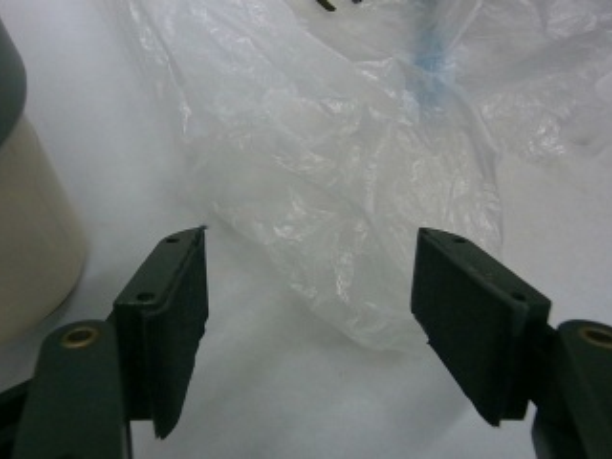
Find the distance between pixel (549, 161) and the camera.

20.0 cm

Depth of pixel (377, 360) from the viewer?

14.4 cm

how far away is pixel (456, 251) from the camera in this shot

9.0 cm

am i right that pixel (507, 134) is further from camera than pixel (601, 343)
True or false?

true

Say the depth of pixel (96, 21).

21.1 cm

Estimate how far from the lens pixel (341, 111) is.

19.9 cm

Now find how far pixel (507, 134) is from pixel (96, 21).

21.7 cm

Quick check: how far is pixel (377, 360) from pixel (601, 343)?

8.5 cm

